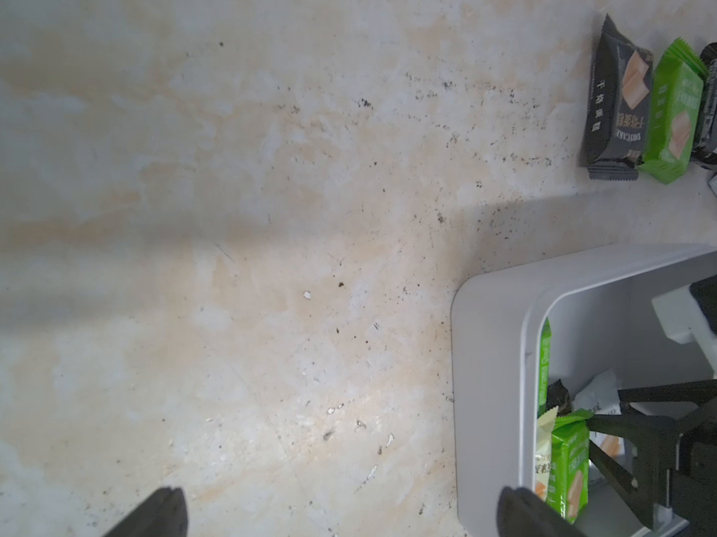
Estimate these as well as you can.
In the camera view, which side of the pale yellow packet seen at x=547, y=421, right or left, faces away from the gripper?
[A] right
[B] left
[A]

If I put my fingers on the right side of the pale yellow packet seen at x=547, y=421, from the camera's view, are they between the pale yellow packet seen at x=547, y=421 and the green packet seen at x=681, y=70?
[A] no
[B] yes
[B]

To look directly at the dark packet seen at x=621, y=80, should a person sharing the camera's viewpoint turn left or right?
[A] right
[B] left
[A]

